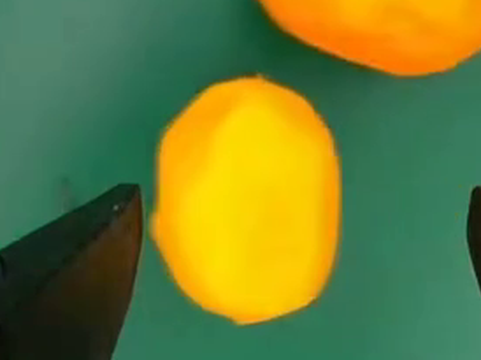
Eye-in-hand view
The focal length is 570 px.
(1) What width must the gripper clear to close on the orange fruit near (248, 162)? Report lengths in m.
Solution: 0.048
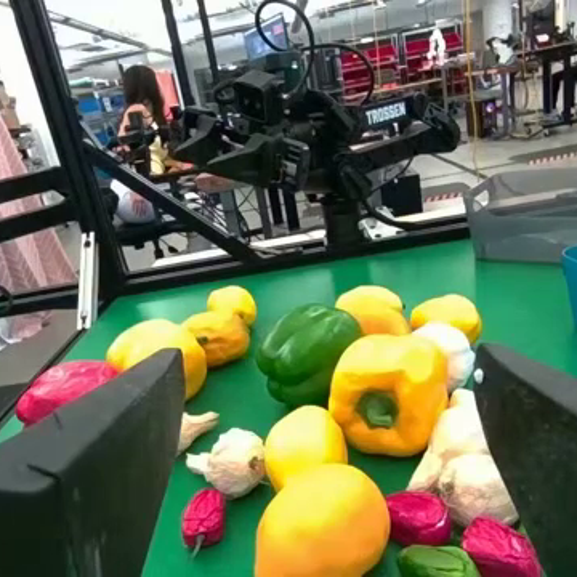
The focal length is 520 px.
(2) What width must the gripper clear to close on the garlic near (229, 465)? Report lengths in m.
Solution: 0.039
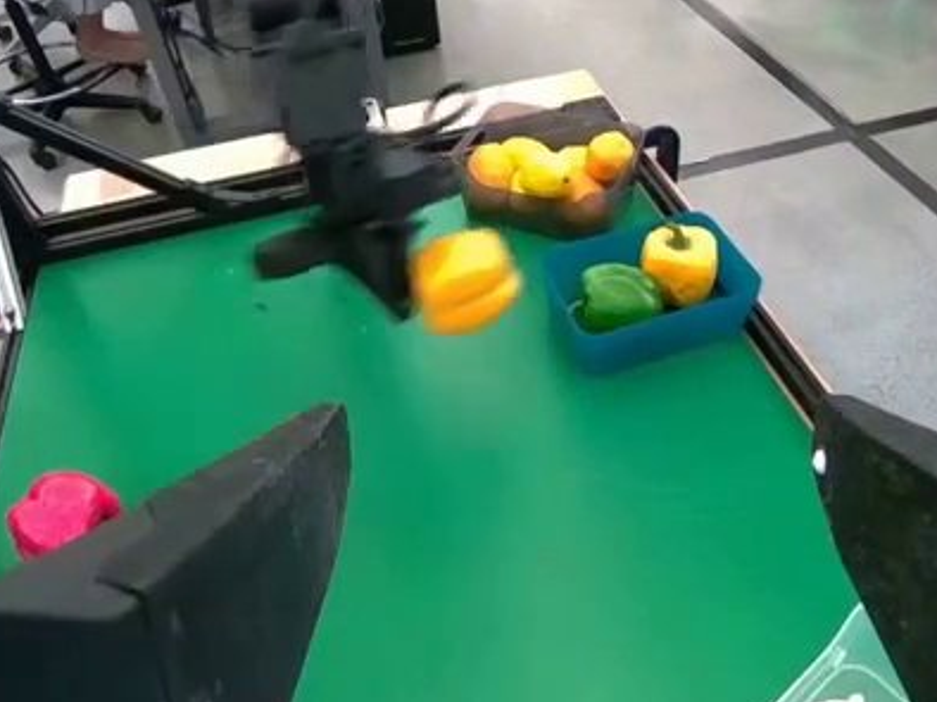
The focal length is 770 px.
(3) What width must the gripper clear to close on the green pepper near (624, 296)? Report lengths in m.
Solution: 0.075
